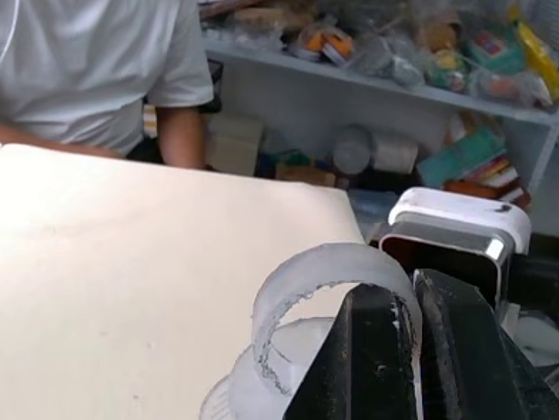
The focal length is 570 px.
The surface at (408, 313) appears at a camera distance of 8.5 cm.
The scene depth at the surface at (121, 366) is 37.1 cm.
distance from the surface at (47, 269) to the surface at (26, 387) is roughly 13.2 cm
Relative to the camera, the surface at (26, 387) sits at a depth of 34.7 cm.
The surface at (47, 269) and the surface at (267, 365) differ in depth, and the closer of them is the surface at (267, 365).
